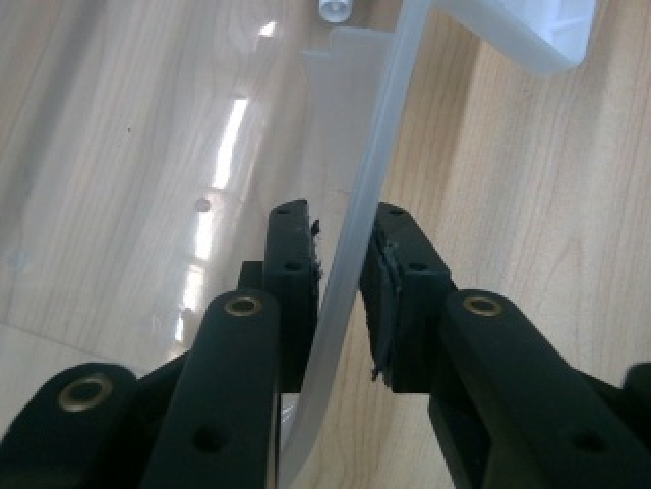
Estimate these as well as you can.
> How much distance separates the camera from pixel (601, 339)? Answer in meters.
That's 0.162 meters.
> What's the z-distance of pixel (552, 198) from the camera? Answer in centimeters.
Estimated at 17.2 centimeters.
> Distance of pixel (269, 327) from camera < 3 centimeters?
No
